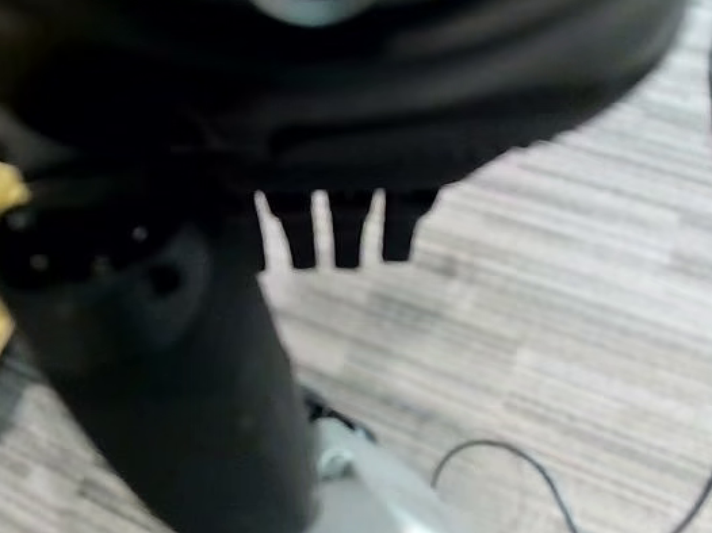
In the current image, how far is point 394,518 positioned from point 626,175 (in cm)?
59.6

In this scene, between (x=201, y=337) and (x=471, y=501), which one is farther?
(x=471, y=501)

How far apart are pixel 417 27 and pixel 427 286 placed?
1.748ft

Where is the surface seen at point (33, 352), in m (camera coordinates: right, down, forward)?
(-0.059, 0.016, 0.073)

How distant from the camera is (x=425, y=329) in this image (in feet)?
1.796

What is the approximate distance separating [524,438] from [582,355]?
13.1cm

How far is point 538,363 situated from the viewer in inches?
20.71

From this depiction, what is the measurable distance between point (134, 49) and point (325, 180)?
3.2cm

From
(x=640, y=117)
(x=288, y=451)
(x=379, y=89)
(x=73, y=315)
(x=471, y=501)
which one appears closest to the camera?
(x=379, y=89)

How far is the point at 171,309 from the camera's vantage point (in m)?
0.075

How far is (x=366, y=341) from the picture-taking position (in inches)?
21.52

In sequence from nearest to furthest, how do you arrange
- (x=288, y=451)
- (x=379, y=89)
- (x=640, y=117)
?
(x=379, y=89) < (x=288, y=451) < (x=640, y=117)

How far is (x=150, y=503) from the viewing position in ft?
0.345

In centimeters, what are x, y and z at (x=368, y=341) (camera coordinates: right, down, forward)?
(1.9, 10.1, 54.6)

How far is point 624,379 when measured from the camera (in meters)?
0.513

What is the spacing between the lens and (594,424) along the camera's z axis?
1.634ft

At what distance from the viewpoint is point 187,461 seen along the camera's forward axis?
0.326 feet

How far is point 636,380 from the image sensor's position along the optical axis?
51.1 cm

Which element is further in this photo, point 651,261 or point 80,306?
point 651,261

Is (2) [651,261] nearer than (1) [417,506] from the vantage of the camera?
No

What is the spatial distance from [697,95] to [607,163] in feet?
0.620

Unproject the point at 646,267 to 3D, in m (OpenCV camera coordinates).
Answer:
(0.390, 0.001, 0.555)

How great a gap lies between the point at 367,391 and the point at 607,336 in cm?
31.5
